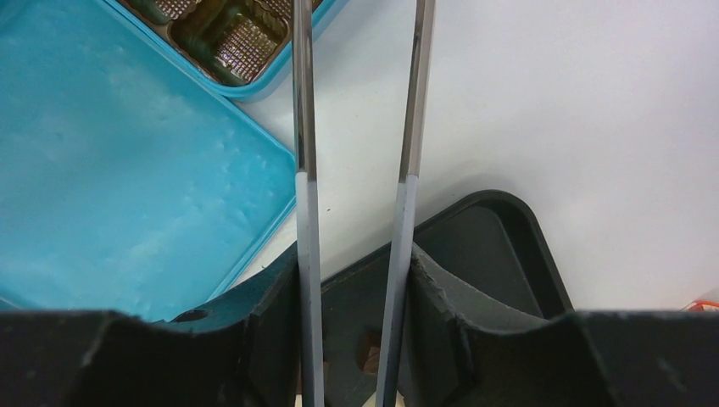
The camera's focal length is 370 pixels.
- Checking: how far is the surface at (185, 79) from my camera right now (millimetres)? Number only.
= 214
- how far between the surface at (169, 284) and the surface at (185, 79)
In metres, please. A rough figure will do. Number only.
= 0.13
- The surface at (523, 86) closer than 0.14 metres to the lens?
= No.
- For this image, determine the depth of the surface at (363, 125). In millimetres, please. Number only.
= 240
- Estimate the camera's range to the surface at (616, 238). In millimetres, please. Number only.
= 293
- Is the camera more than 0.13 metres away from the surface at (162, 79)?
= Yes.
